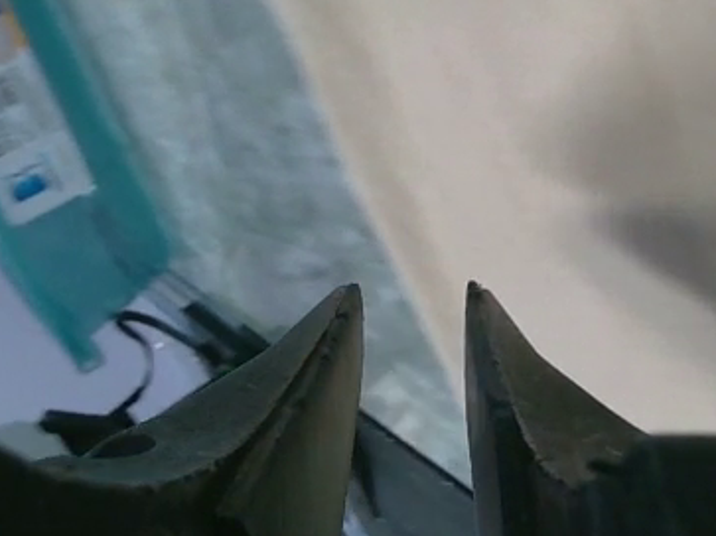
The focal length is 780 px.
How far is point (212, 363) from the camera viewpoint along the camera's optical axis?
0.509 meters

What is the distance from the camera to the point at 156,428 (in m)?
0.087

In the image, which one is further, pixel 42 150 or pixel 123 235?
pixel 123 235

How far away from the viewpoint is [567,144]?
150mm

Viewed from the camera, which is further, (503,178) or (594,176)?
(503,178)

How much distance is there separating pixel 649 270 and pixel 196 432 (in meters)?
0.103

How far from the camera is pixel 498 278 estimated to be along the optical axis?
0.663 ft

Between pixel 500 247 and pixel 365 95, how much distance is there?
54 mm

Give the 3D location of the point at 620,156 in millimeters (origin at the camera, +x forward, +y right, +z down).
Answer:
(140, 49, -21)

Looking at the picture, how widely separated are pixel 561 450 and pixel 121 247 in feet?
1.440

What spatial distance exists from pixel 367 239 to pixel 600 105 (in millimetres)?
129

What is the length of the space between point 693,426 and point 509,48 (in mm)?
93

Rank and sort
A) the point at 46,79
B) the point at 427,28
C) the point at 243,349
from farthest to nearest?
the point at 243,349, the point at 46,79, the point at 427,28

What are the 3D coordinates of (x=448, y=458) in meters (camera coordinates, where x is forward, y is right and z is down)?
(0.312, 0.037, 0.075)

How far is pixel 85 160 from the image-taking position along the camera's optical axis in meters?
0.447

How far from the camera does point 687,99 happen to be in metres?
0.121

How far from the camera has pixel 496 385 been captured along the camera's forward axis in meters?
0.096

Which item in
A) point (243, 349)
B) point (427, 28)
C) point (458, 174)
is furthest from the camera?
point (243, 349)

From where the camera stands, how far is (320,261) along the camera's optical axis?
1.008 feet

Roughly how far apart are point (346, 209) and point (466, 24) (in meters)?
0.112

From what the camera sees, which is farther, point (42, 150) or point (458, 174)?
point (42, 150)

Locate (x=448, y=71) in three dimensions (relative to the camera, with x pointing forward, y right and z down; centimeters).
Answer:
(16.9, 2.0, -4.4)

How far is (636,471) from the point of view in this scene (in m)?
0.034
